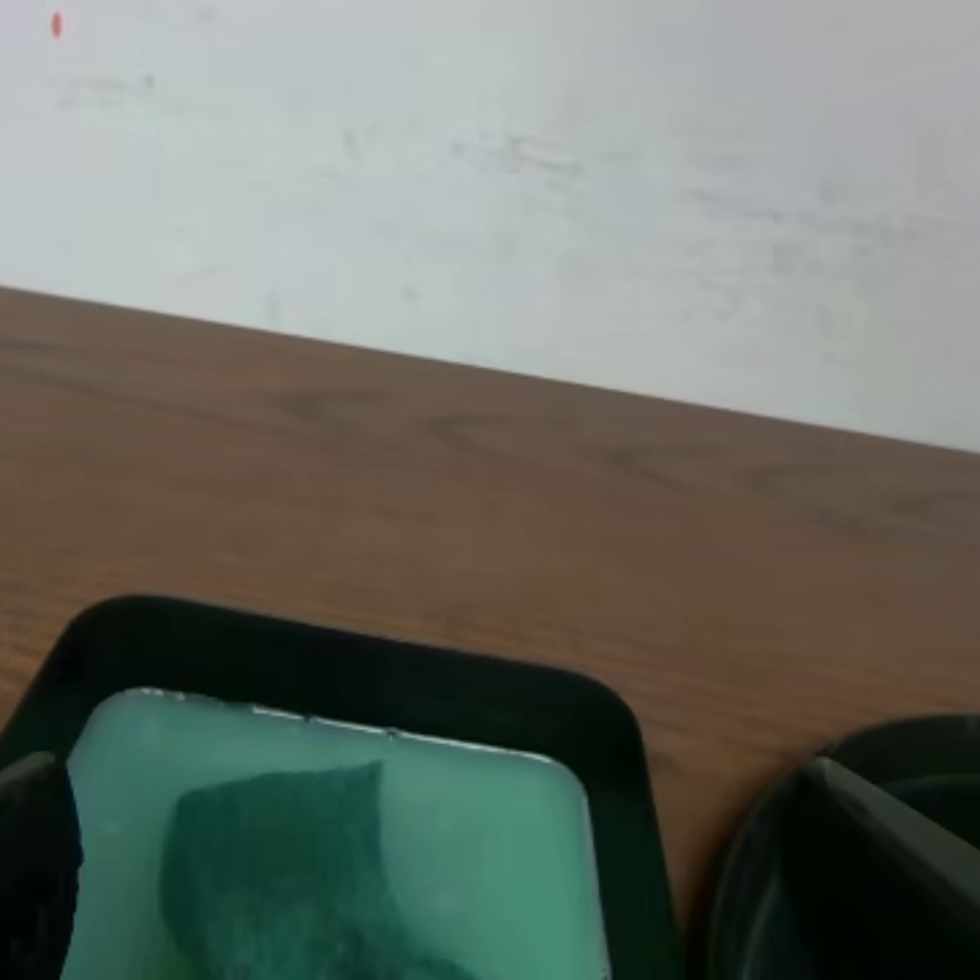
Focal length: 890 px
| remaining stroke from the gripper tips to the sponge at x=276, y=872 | 0.092m |
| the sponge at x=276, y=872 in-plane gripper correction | Left: 0.040m, then down: 0.118m |
